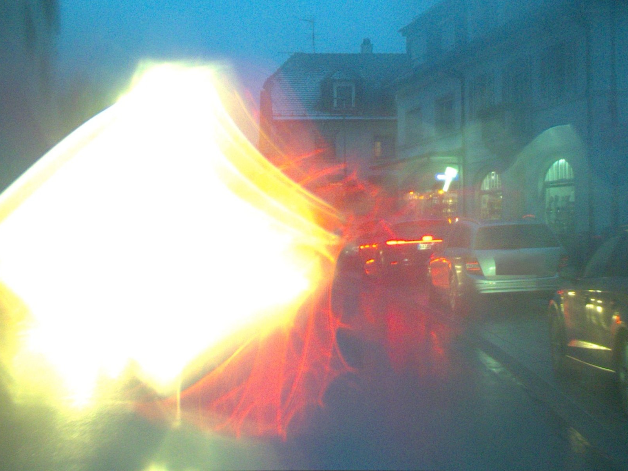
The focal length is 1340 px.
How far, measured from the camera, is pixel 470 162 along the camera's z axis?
163ft

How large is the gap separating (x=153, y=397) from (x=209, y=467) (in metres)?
3.15

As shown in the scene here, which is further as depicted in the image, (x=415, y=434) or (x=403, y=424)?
(x=403, y=424)

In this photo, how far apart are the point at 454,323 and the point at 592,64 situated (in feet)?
64.6

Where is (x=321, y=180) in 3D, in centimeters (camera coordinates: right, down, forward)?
(38, -284, 6974)

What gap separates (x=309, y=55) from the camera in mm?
73071

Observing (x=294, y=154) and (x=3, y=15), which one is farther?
(x=294, y=154)

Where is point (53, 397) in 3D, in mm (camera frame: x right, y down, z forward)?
(-12303, 7594, 63712)

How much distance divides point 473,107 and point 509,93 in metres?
4.02

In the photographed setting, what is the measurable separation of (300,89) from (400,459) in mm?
63386

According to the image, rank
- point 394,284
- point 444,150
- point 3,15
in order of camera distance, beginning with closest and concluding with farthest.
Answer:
point 394,284
point 3,15
point 444,150

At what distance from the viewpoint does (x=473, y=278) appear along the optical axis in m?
19.9

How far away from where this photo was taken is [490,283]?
19785 mm

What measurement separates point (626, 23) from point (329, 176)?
3377 centimetres

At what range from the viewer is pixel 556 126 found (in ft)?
134

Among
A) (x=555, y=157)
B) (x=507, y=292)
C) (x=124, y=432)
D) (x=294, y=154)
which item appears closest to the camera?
(x=124, y=432)

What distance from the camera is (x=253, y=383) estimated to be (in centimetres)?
1233

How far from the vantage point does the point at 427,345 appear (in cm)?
2873

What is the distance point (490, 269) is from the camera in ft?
64.9

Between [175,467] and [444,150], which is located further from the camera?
[444,150]

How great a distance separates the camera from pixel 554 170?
41292mm

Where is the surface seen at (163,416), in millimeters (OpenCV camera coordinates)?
(-1118, 1340, 10017)

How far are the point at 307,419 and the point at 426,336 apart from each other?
1898 centimetres
